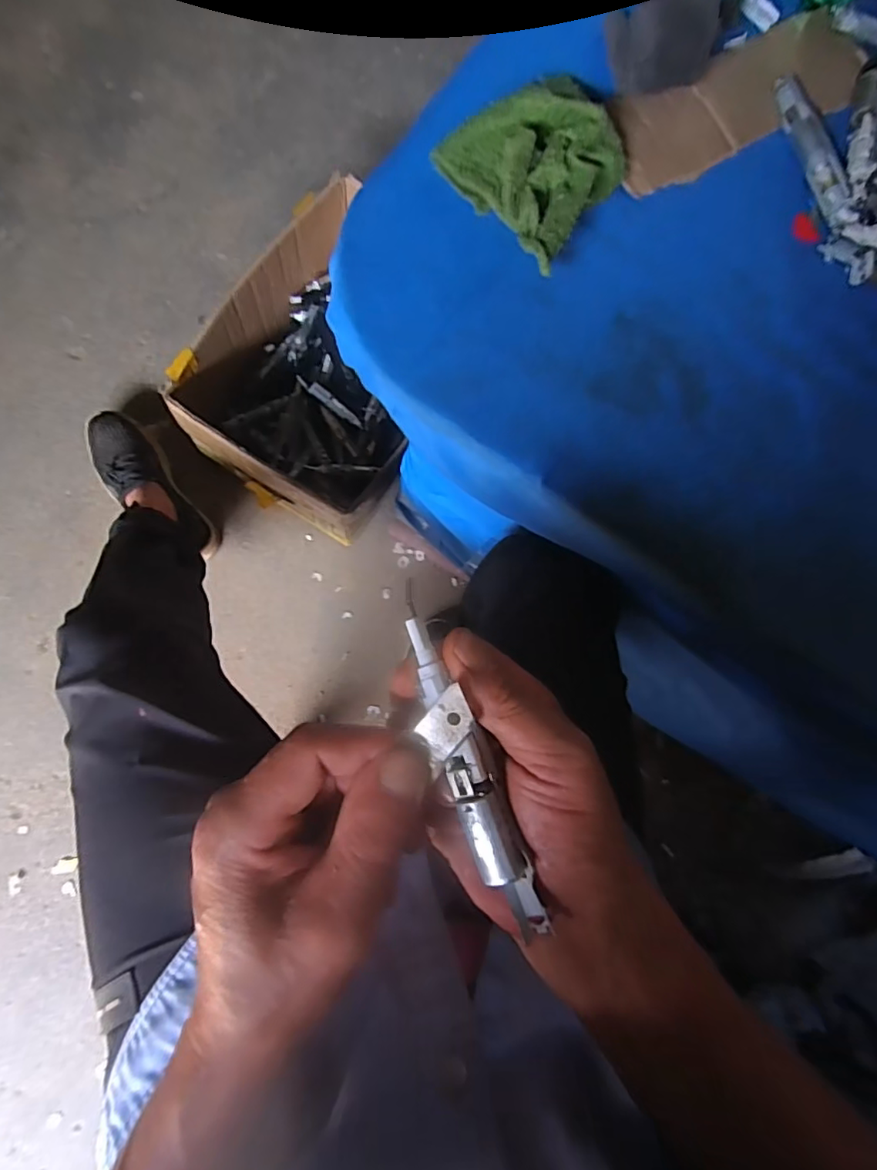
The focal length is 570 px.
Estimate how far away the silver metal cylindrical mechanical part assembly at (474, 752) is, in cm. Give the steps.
Edge pixels: (406, 585), (538, 933)
True size ≈ 14.5 cm
Size in pixels = √((538 - 406)² + (933 - 585)²) = 372 px
Depth = focal length · true size / size in pixels = 570 · 14.5 / 372 = 22.2 cm
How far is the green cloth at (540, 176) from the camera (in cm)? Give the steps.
Edge pixels: (445, 137), (563, 251)
True size ≈ 9.8 cm
Size in pixels = √((563 - 445)² + (251 - 137)²) = 164 px
Depth = focal length · true size / size in pixels = 570 · 9.8 / 164 = 34.1 cm
